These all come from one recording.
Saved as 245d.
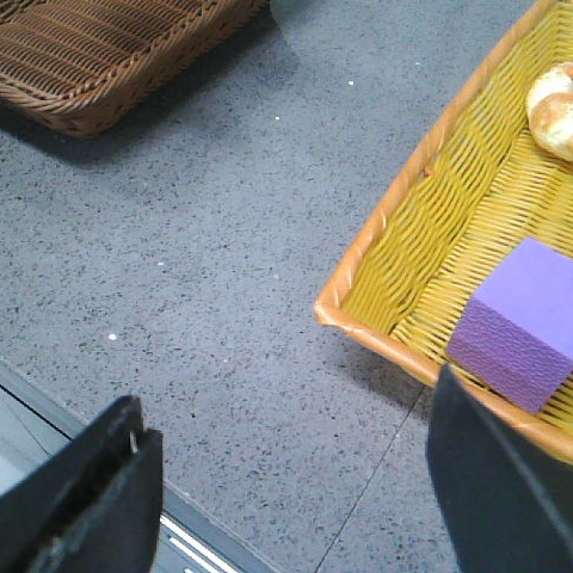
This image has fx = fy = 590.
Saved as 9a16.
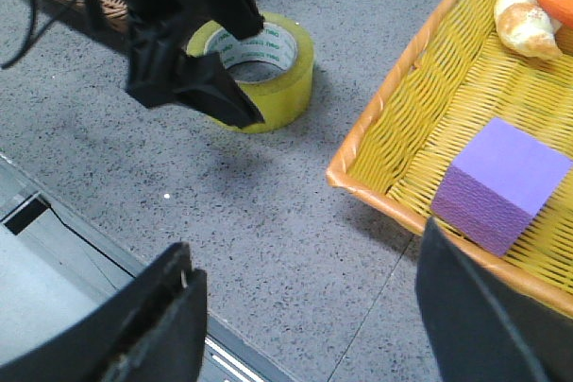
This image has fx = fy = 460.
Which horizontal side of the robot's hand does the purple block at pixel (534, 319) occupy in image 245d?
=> right
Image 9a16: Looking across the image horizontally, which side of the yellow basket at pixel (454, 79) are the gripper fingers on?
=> left
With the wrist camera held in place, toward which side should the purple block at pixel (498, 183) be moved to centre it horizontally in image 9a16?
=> left
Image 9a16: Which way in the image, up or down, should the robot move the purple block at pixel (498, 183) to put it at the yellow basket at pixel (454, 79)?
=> up
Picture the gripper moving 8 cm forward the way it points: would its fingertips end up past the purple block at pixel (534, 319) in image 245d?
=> no
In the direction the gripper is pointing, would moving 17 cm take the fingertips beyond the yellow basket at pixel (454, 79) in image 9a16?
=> no
